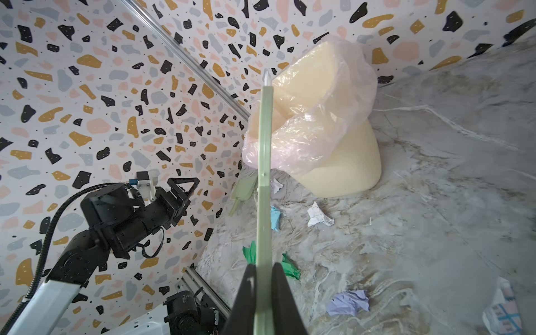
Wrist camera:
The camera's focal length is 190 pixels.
Turn the image a quarter turn anticlockwise: which of the lilac scrap at pixel (345, 304) or the white printed scrap at pixel (317, 215) is then nearer the right-hand edge? The lilac scrap
Using top-left origin pixel coordinates, which of the white printed scrap at pixel (317, 215) or the lilac scrap at pixel (345, 304) has the maximum vertical coordinate? The lilac scrap
